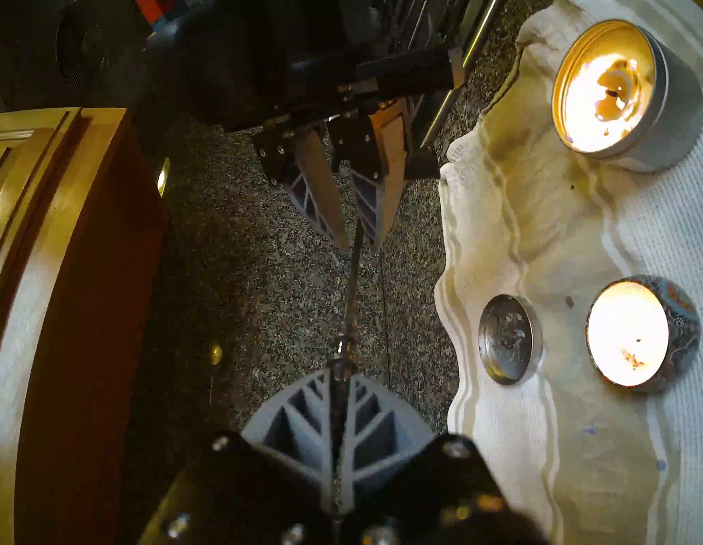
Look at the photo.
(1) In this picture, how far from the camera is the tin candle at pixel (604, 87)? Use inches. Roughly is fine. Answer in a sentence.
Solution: In camera coordinates, the tin candle at pixel (604, 87) has a depth of 7 in.
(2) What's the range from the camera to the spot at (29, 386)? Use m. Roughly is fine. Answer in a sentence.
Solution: Relative to the camera, the spot at (29, 386) sits at a depth of 0.26 m.
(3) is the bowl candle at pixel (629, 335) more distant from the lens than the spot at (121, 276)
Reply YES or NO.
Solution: NO
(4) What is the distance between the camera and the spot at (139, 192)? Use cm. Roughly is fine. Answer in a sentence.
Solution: The distance between the lens and the spot at (139, 192) is 52 cm.
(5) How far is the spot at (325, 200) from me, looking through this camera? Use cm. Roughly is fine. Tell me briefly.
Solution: The spot at (325, 200) is at a depth of 21 cm.
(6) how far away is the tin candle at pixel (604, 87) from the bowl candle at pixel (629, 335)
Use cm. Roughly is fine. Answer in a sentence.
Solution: A straight line from the bowl candle at pixel (629, 335) to the tin candle at pixel (604, 87) would be 14 cm long.
